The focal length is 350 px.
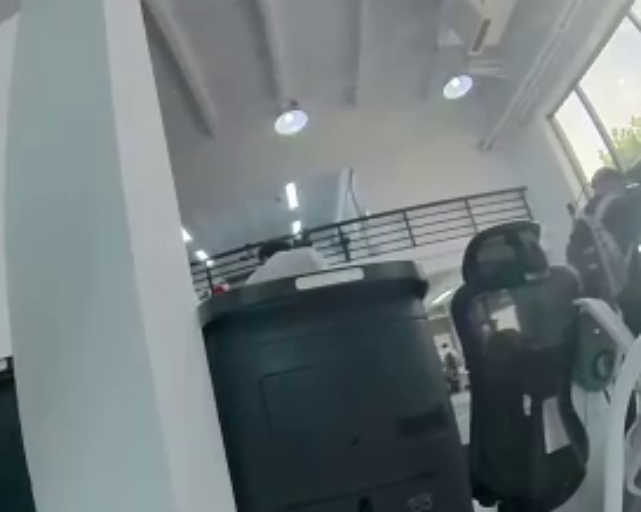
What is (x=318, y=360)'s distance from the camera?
65.5 centimetres

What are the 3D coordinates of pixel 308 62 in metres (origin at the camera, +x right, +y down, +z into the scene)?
(-0.059, -2.974, 5.593)

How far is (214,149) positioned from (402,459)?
6.49 metres

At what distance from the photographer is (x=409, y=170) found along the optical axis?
21.269ft

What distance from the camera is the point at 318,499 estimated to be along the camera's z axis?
555mm

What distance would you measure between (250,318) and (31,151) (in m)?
0.46

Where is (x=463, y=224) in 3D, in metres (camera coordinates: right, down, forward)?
(2.350, -0.577, 6.193)

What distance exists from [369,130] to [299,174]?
148.3cm

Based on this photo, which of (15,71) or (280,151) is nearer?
(15,71)

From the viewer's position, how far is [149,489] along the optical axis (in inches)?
11.50

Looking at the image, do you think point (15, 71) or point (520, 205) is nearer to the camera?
point (15, 71)

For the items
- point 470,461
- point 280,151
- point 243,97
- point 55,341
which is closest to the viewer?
point 55,341

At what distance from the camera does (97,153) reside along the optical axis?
43.1 centimetres

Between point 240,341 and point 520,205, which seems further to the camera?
point 520,205

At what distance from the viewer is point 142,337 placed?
35.0 cm

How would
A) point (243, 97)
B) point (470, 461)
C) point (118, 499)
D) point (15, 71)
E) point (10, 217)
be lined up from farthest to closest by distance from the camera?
1. point (243, 97)
2. point (470, 461)
3. point (15, 71)
4. point (10, 217)
5. point (118, 499)

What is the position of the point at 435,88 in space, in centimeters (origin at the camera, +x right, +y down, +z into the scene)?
(198.3, -284.0, 628.0)

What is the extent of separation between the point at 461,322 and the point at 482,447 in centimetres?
36.9

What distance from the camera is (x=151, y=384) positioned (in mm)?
333

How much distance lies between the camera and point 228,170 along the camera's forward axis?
21.247 feet

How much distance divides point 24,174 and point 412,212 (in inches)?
245.04

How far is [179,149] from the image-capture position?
6196 mm

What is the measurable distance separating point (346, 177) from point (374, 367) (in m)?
6.17
